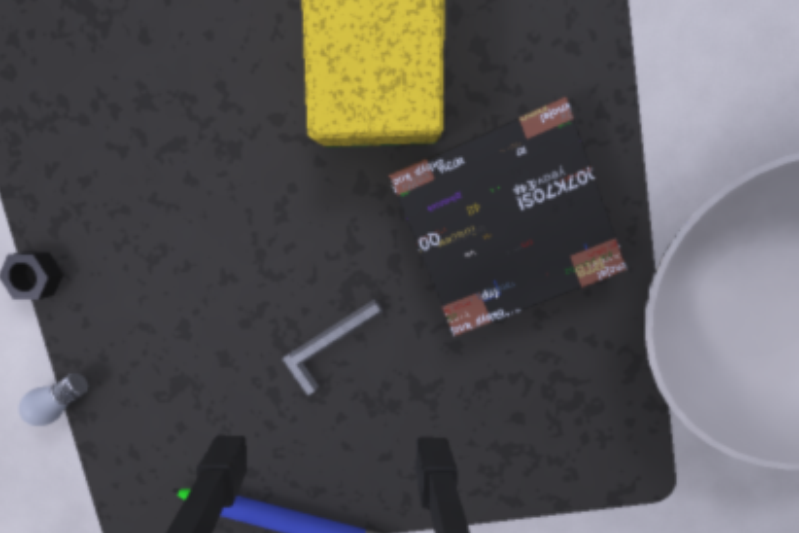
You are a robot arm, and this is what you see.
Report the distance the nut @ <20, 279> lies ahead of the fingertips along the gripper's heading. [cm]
13.0 cm

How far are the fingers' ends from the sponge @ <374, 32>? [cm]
17.5 cm

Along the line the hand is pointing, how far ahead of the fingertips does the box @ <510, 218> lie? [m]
0.092 m

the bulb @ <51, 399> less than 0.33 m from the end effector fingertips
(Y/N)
Y

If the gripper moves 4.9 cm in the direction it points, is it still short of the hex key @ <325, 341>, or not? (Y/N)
Y

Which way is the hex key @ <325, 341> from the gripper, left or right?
left

